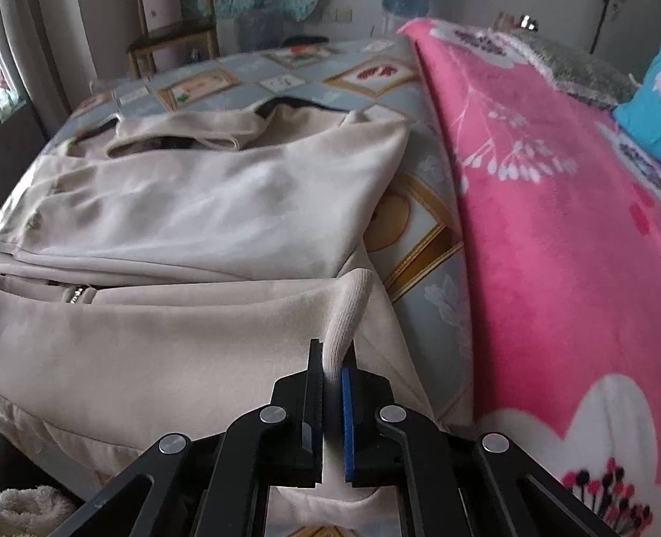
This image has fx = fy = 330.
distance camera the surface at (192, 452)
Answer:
about 6 centimetres
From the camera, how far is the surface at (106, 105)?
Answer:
about 46 centimetres
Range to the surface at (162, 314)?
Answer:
about 15 centimetres
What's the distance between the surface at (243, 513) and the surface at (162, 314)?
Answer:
about 13 centimetres
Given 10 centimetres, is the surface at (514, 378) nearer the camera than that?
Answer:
no
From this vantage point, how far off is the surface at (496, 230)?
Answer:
about 26 centimetres
